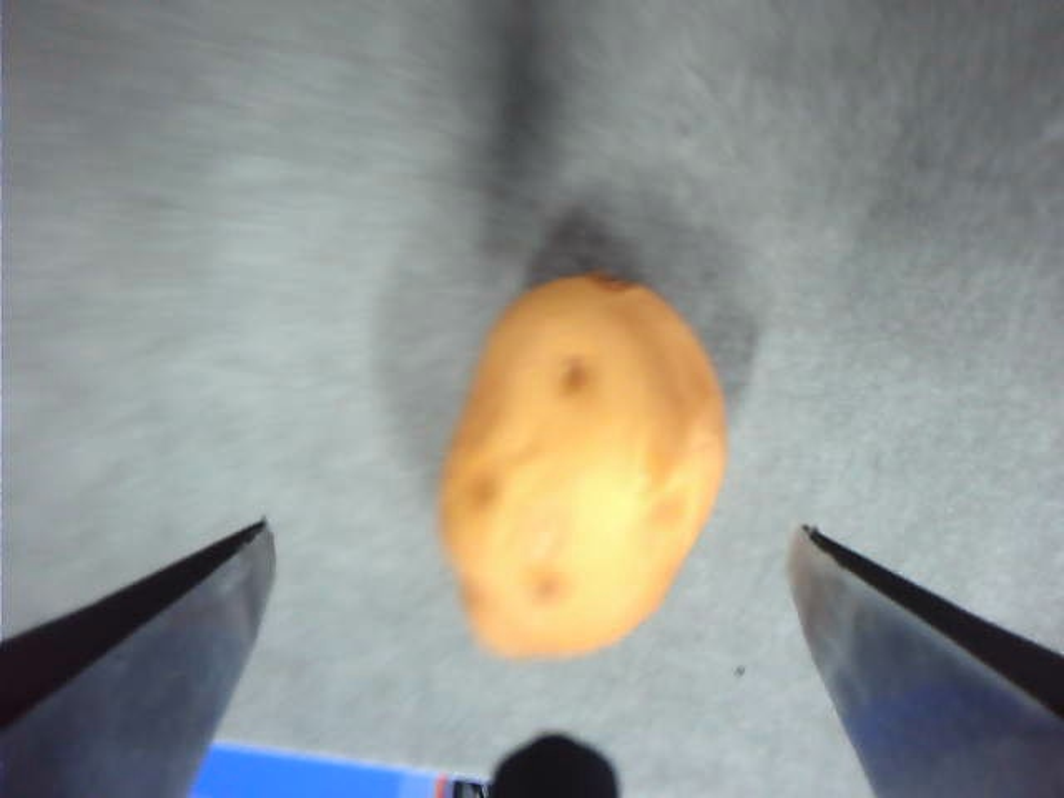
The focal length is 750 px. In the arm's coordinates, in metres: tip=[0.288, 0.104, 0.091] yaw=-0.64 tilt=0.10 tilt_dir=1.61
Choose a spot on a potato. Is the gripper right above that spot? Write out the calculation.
Potato: pixel (586, 464)
Spot straight below the gripper: (552, 477)
Gap right in the picture ~ 0.007 m
Gap up in the picture ~ 0.003 m
Picture right, in the arm's axes = (cos(yaw), sin(yaw)) = (cos(-0.64), sin(-0.64)) = (0.802, -0.597)
Picture up, in the arm's axes = (-sin(yaw), cos(yaw)) = (0.597, 0.802)
Move = gap right * picture right + gap up * picture up = 0.007 * (0.802, -0.597) + 0.003 * (0.597, 0.802) = (0.007, -0.002) m
New position = tip + move = (0.288, 0.104) + (0.007, -0.002) = (0.295, 0.102) m
Length of the move = sqrt(0.007**2 + (-0.002)**2) = 0.007 m
Lined up (within 0.02 m)? 0.007 < 0.02, so yes
